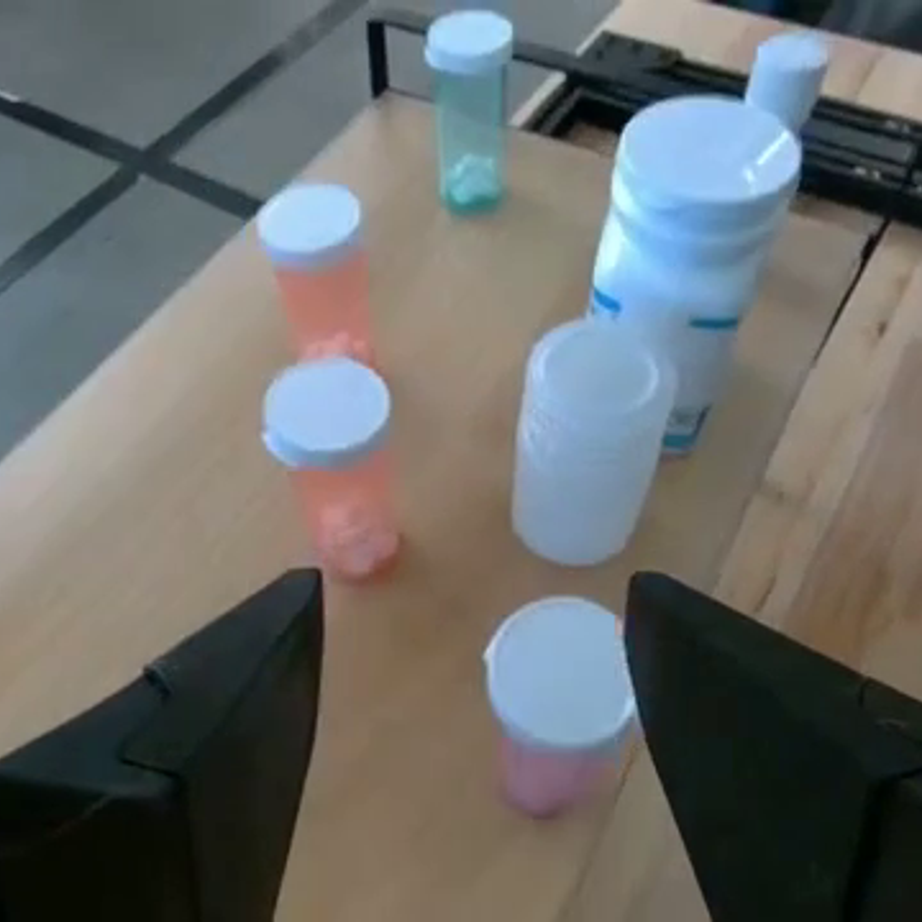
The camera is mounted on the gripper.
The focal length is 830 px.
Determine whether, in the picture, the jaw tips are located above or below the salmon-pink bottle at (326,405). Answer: Below
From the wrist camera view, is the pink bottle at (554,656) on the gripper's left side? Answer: No
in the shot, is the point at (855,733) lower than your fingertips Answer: Yes
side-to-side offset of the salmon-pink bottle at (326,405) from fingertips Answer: 2.9 centimetres left
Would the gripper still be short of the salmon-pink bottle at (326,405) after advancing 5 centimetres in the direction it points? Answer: Yes
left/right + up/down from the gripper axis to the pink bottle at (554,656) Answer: 1.4 centimetres right and 2.3 centimetres down
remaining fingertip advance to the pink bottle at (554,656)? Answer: ~2.6 centimetres
